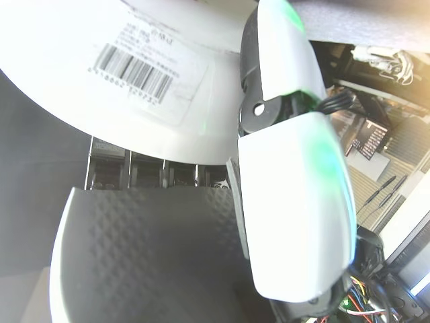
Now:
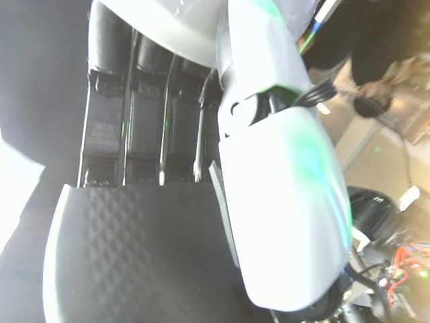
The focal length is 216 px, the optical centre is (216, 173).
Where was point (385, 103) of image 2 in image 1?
hidden
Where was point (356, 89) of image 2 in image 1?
hidden
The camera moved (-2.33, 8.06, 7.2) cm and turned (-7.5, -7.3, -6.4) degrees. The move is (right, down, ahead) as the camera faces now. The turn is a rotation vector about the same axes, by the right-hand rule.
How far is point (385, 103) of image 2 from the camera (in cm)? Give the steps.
Match in image 1: hidden, so can't triangulate
Estimated depth ~ 115.7 cm
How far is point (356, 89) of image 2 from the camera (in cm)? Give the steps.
Match in image 1: hidden, so can't triangulate
Estimated depth ~ 125.7 cm
